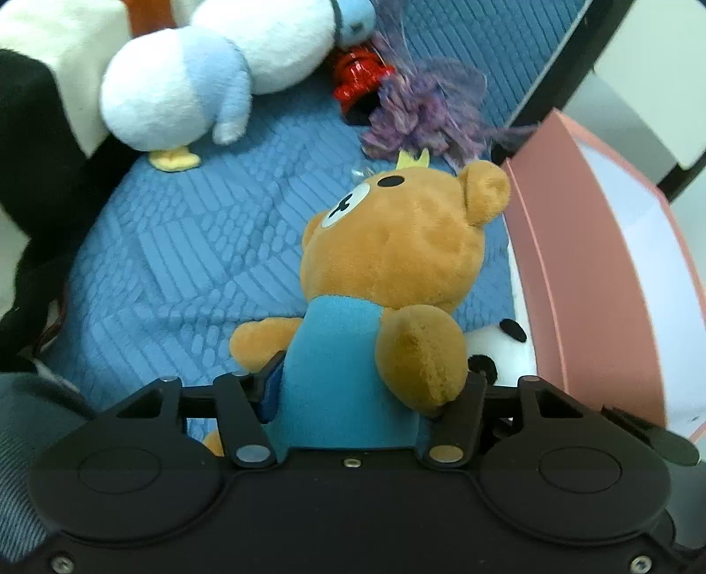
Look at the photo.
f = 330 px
(1) How far away from the viewer does the spot at pixel 546,199 sit? Give it in mm. Answer in JSON.
Solution: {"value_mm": 246}
(2) Could you work out the distance between the box wall located at 587,283 and the red toy located at 360,77? Give it in mm. Answer in JSON.
Solution: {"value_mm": 263}
(3) How far away from the viewer does the red toy located at 360,77 sit? Give it in mm. Answer in JSON.
Solution: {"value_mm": 274}
(4) Let me know the depth of the box wall located at 587,283. Give it in mm. Answer in JSON.
Solution: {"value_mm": 201}
(5) I'm trying to figure out if the spot at pixel 606,363 or the spot at pixel 329,455 is closer to the camera. Which? Answer in JSON.
Solution: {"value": "spot at pixel 329,455"}
(6) What is the distance between the camera and the spot at pixel 192,64? Give it in mm. Answer in JSON.
Solution: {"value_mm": 201}
(7) How far apart, point to point, are the spot at pixel 541,103 and the spot at pixel 150,155? Give it in mm. Answer in JSON.
Solution: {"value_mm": 387}
